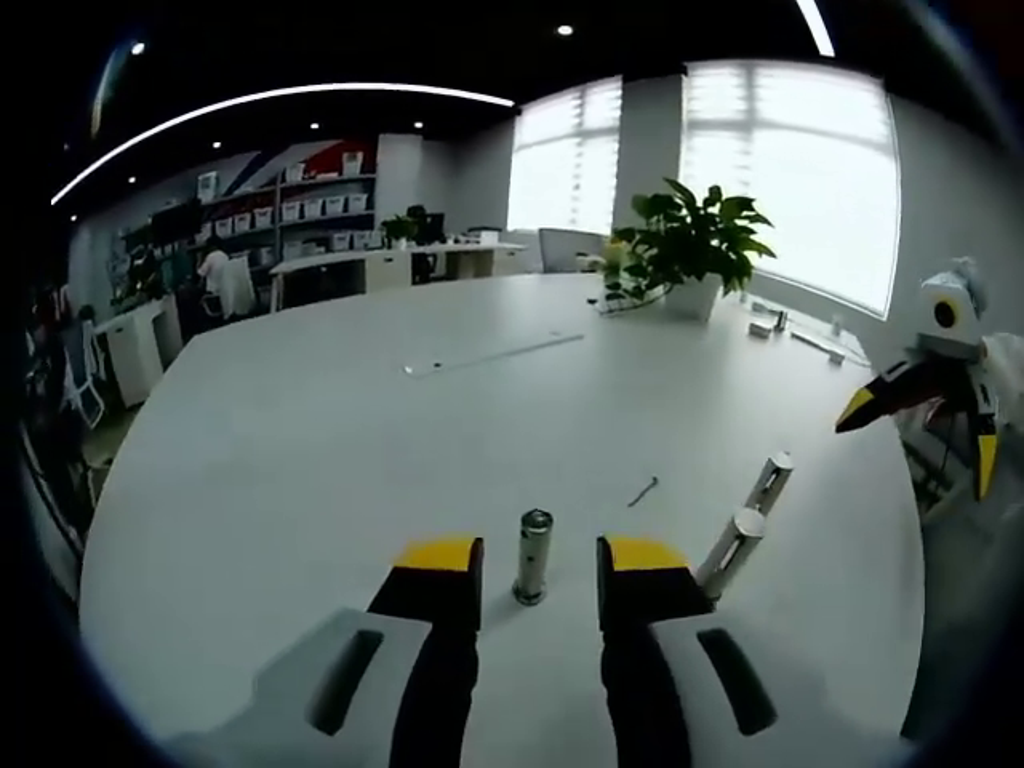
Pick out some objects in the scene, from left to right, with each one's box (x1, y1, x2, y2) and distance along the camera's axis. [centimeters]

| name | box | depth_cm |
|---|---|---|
| white desk | [270, 242, 525, 312] | 248.4 |
| white storage bin | [282, 202, 301, 222] | 334.1 |
| white storage bin | [283, 242, 302, 261] | 352.9 |
| white storage bin | [302, 198, 323, 219] | 352.6 |
| white storage bin | [325, 195, 346, 216] | 372.8 |
| white storage bin | [331, 230, 352, 251] | 400.8 |
| white storage bin | [342, 152, 363, 176] | 361.7 |
| white storage bin | [347, 194, 368, 213] | 393.3 |
| green potted plant | [381, 214, 418, 250] | 282.6 |
| silver metal cylinder | [512, 509, 554, 605] | 13.0 |
| office chair | [539, 229, 605, 274] | 161.1 |
| green potted plant | [600, 179, 776, 322] | 69.8 |
| silver metal cylinder | [696, 507, 765, 602] | 12.2 |
| silver metal cylinder | [744, 451, 794, 515] | 16.4 |

